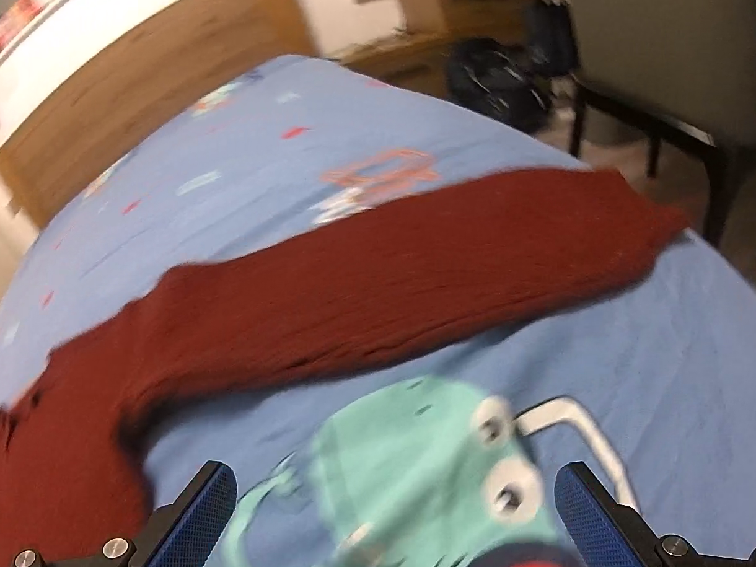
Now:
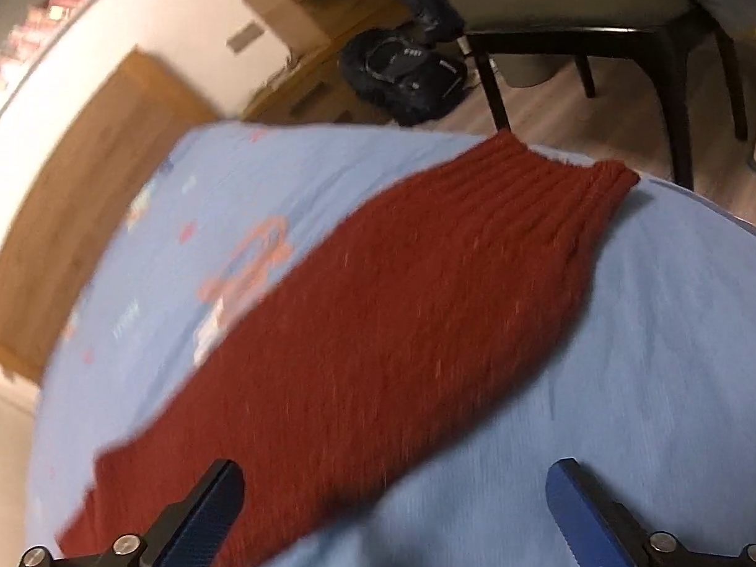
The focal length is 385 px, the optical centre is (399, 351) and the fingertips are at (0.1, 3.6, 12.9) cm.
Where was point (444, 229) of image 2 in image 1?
[578, 200]
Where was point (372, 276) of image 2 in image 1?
[521, 211]
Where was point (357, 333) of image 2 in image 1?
[513, 235]
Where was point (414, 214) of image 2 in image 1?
[555, 189]
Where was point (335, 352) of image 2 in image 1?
[494, 243]
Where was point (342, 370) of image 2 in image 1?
[500, 250]
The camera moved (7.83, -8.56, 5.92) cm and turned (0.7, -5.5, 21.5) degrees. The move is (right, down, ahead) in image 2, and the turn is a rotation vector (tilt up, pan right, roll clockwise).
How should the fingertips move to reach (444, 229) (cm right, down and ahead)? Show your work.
In image 1: (578, 200)
Lens distortion: too large to triangulate
Depth by eye ~ 16.8 cm
Right of the camera ~ 2.0 cm
Down from the camera ~ -5.6 cm
Offset = (right, down, depth) - fingertips = (2.0, -5.6, 16.8) - (0.1, 3.6, 12.9) = (1.9, -9.2, 3.9) cm
Between the fingers? no
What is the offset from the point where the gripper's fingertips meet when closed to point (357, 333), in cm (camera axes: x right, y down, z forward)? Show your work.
In image 1: (513, 235)
Lens distortion: small
Corrected for the turn = (513, 235) rotated by (-0.7, 5.5, -21.5) degrees = (501, 195)
Parallax in x = 501 - 357 = 144 px
Pixels from centre = 501 - 399 = 102 px
Depth = (focal length * move right - pixels from centre * move ahead) / parallax = (385 * 7.83 - 102 * 5.92) / 144 = (3014.55 - 603.84) / 144 = 2410.71 / 144 = 16.7 cm
Right of the camera = (x - centre x) * depth / focal length = (357 - 399) * 16.7 / 385 = -1.8 cm
Down from the camera = (y - centre y) * depth / focal length = (333 - 351) * 16.7 / 385 = -0.8 cm
Offset = (right, down, depth) - fingertips = (-1.8, -0.8, 16.7) - (0.1, 3.6, 12.9) = (-1.9, -4.4, 3.8) cm
Between the fingers? no
